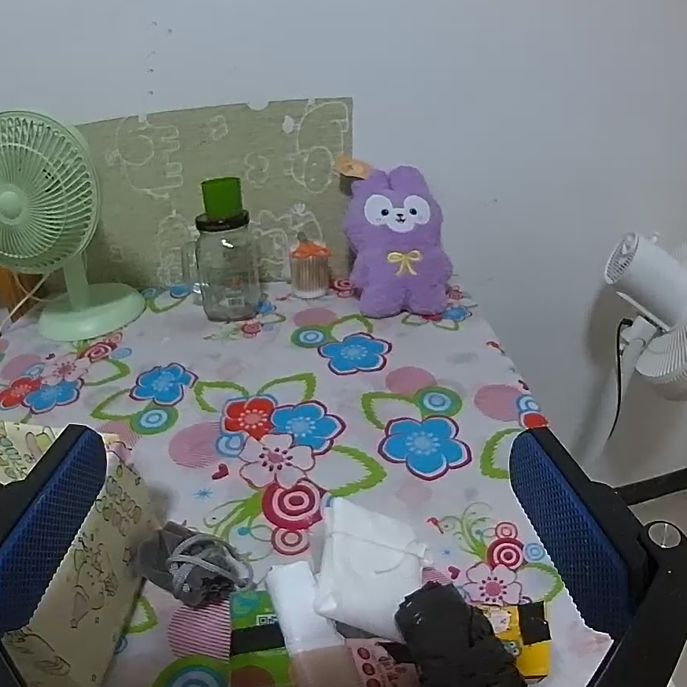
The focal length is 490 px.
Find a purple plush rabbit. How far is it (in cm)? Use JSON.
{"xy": [399, 245], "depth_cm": 63.1}
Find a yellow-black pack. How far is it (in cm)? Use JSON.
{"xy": [529, 638], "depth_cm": 19.9}
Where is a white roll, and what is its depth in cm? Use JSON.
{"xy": [301, 607], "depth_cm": 22.3}
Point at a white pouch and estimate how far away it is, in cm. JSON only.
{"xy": [375, 563], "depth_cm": 24.9}
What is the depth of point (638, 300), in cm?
61.6
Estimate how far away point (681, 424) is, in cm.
92.5
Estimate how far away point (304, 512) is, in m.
0.343
